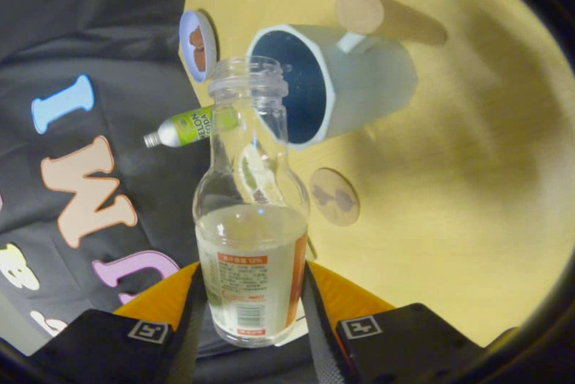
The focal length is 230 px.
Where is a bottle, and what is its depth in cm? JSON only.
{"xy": [251, 204], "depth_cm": 10.0}
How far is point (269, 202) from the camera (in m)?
0.101
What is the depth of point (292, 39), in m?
0.128
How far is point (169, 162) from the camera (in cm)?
71.6
